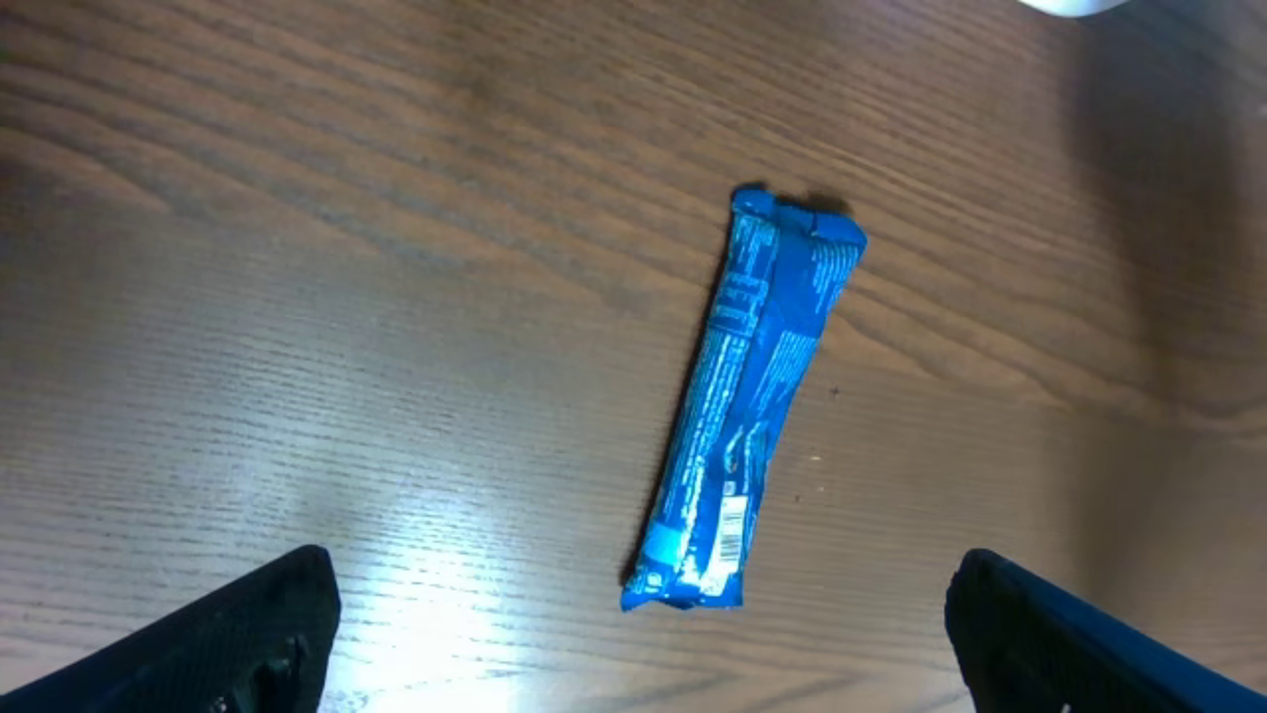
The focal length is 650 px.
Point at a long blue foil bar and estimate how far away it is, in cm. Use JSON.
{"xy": [798, 246], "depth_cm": 26.9}
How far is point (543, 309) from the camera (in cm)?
27.3
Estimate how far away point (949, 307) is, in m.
0.329
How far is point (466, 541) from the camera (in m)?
0.287
